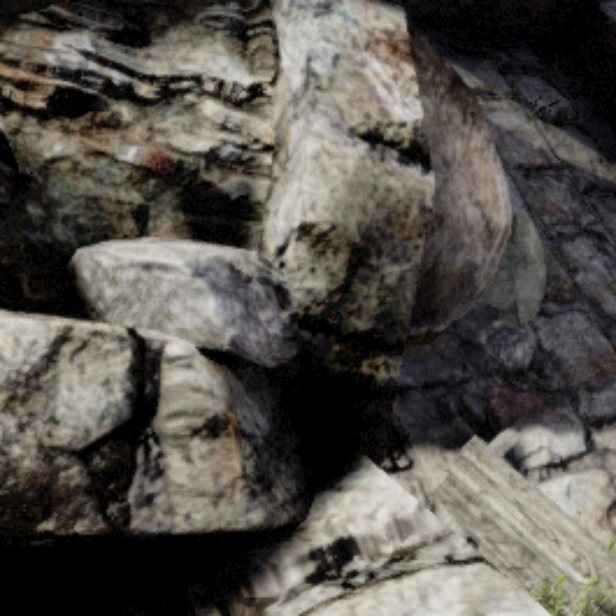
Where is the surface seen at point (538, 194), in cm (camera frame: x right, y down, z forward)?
(270, -129, 859)

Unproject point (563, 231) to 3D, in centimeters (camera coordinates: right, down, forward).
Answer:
(292, -84, 830)

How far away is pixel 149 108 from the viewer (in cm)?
124

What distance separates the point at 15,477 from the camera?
93cm

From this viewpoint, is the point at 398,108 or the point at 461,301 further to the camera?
the point at 461,301

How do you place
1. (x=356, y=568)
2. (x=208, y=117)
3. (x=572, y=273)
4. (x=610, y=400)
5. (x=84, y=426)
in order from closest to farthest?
1. (x=84, y=426)
2. (x=356, y=568)
3. (x=208, y=117)
4. (x=610, y=400)
5. (x=572, y=273)

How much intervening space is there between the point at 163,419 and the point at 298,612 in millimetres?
332

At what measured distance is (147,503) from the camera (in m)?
1.01

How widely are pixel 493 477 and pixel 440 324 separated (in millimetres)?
4280

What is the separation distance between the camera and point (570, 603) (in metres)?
5.13

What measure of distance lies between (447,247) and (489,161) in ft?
0.82

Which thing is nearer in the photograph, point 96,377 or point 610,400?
point 96,377

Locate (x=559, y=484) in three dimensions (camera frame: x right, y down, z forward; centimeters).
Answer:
(215, 152, 603)

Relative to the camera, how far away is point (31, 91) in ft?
3.80

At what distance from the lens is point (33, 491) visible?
0.94 meters

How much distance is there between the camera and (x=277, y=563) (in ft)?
3.69

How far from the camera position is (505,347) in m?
6.83

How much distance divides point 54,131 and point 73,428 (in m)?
0.44

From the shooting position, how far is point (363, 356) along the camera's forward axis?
1.32 m

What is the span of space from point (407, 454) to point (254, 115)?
4.76 metres

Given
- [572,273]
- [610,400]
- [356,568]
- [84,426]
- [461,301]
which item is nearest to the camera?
[84,426]

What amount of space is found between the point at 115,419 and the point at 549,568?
5.00m

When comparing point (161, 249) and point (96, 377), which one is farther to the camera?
point (161, 249)
